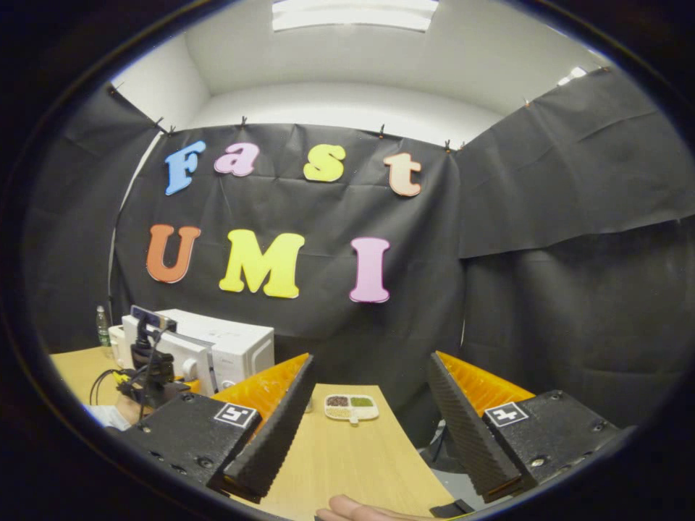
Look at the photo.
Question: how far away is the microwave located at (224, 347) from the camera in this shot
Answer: About 44.8 centimetres

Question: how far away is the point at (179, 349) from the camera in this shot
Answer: About 40.0 centimetres

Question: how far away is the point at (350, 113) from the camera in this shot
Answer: About 128.9 centimetres

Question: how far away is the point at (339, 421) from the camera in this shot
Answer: About 50.0 centimetres

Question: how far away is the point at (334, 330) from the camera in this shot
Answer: About 91.2 centimetres

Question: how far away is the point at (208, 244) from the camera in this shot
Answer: About 90.5 centimetres

